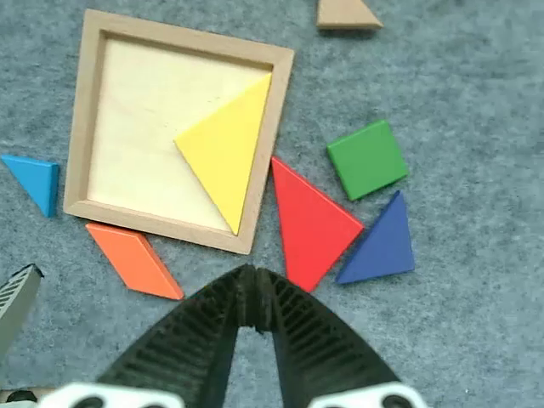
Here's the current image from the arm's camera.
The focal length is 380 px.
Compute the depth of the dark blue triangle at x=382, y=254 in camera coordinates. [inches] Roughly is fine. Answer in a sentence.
From the viewpoint of this photo, the dark blue triangle at x=382, y=254 is 9 in away.
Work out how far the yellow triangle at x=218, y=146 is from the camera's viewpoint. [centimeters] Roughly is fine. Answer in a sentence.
Measured from the camera, the yellow triangle at x=218, y=146 is 22 cm away.
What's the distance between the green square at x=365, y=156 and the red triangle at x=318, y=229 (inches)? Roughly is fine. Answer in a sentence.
A straight line from the green square at x=365, y=156 to the red triangle at x=318, y=229 would be 2 in long.
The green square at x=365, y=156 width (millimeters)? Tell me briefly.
The green square at x=365, y=156 is approximately 37 mm in width.
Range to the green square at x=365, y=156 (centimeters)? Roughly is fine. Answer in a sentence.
Looking through the camera, the green square at x=365, y=156 is about 21 cm away.
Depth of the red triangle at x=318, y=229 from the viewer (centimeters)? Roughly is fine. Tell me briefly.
The red triangle at x=318, y=229 sits 22 cm from the camera.
